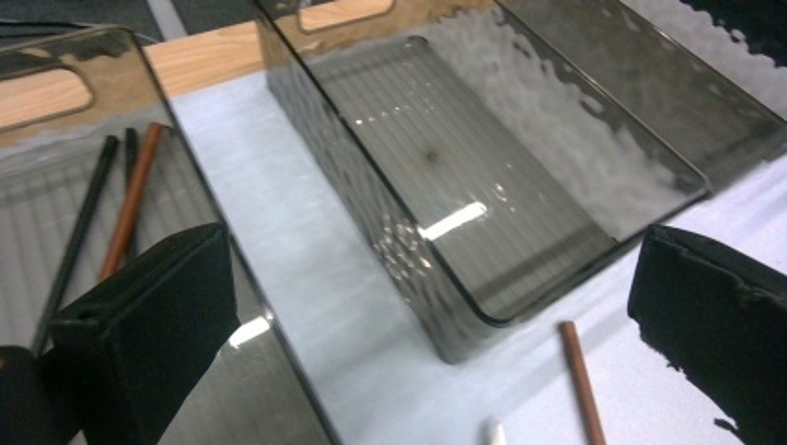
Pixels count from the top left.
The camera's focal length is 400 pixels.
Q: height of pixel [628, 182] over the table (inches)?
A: 1.7 in
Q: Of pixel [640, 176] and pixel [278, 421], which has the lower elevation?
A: Pixel [278, 421]
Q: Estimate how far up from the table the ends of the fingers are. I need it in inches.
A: 4.9 in
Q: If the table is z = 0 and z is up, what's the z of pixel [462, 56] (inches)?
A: 0.7 in
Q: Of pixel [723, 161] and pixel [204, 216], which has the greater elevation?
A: Pixel [723, 161]
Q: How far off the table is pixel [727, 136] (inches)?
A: 2.0 in
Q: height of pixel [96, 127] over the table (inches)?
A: 0.6 in
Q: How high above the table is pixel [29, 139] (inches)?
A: 0.8 in
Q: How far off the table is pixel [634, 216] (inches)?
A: 1.1 in
